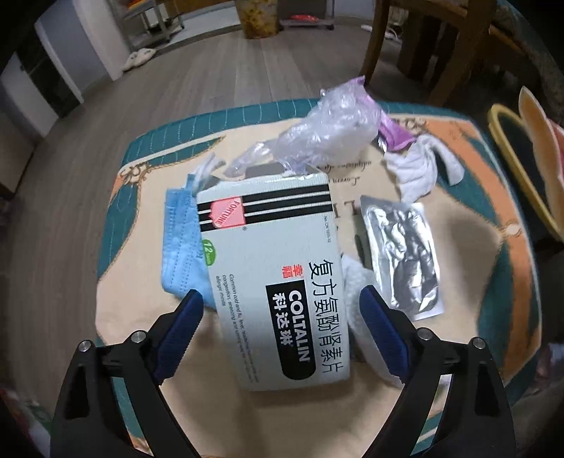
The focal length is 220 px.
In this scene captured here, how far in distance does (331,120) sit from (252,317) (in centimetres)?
14.7

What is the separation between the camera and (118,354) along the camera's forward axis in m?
0.052

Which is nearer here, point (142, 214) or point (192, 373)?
point (192, 373)

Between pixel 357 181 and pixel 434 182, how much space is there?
0.265 feet

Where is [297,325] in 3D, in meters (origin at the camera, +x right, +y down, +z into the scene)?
(0.007, 0.049, 0.107)

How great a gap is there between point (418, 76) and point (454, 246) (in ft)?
2.924

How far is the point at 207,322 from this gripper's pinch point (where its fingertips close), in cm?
6.4

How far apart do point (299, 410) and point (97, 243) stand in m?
0.616

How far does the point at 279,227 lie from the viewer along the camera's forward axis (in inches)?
4.22

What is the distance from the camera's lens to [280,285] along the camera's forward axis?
106mm

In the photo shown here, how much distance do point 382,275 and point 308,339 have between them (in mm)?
63

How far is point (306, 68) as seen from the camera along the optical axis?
630mm

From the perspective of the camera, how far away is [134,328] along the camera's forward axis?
0.453ft

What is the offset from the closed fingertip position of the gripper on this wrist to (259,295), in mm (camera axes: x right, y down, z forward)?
(-12, -3, -24)

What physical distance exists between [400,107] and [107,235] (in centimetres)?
36.4

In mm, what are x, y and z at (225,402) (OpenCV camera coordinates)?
(-42, 125, 119)

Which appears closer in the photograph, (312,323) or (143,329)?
(312,323)

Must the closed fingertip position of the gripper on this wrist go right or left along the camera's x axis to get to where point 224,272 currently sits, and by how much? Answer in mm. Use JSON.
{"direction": "left", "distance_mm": 30}

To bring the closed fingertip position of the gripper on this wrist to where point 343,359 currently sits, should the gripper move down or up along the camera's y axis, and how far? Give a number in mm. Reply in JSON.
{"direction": "down", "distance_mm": 40}

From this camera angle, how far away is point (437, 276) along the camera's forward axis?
134 millimetres

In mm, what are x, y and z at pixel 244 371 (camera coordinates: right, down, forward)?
(-23, 82, 108)

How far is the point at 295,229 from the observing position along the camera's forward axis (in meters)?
0.107

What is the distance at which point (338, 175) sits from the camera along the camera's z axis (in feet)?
0.586

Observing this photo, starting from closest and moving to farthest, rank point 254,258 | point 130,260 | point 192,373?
point 254,258 → point 192,373 → point 130,260

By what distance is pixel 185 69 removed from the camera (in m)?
0.733

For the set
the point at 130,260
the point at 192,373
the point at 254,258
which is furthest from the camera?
the point at 130,260

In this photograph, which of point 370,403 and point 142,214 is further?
point 142,214
